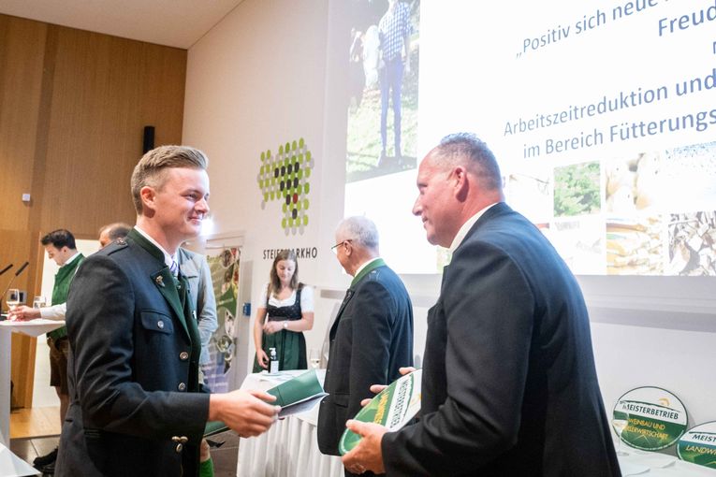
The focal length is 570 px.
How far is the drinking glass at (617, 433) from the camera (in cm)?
229.7
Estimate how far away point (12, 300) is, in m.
4.59
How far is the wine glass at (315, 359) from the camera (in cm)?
479.7
